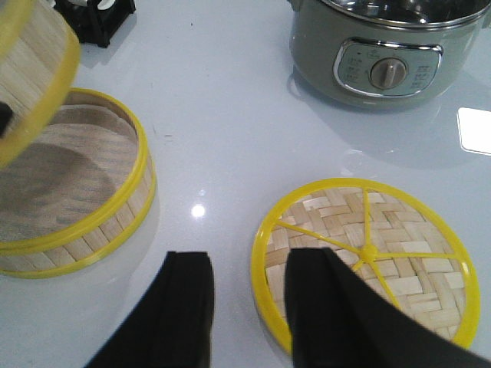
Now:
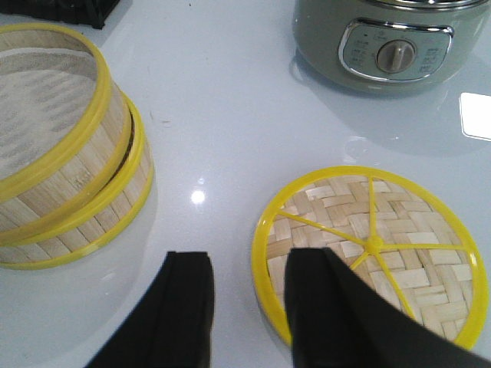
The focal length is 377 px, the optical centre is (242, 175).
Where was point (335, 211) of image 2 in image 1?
[331, 221]
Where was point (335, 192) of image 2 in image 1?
[331, 203]
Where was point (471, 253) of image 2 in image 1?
[463, 261]
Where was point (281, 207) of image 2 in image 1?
[279, 217]
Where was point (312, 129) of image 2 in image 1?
[309, 142]
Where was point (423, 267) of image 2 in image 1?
[416, 275]
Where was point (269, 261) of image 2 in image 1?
[268, 269]
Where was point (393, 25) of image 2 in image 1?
[385, 44]
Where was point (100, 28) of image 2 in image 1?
[106, 47]
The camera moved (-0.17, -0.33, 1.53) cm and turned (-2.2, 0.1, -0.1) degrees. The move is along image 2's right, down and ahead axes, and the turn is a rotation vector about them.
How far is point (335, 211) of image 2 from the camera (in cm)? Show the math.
Match in image 1: (331, 221)
Lens distortion: small
With the camera's turn undone = (331, 221) rotated by (2.2, -0.1, 0.1) degrees = (330, 207)
Parallax in x = 330 − 335 = -5 px, too small to triangulate
Depth ≈ 38.1 cm
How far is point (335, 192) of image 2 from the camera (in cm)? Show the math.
Match in image 1: (331, 203)
Lens distortion: small
With the camera's turn undone = (331, 203) rotated by (2.2, -0.1, 0.1) degrees = (330, 189)
Parallax in x = 330 − 335 = -5 px, too small to triangulate
Depth ≈ 40.0 cm
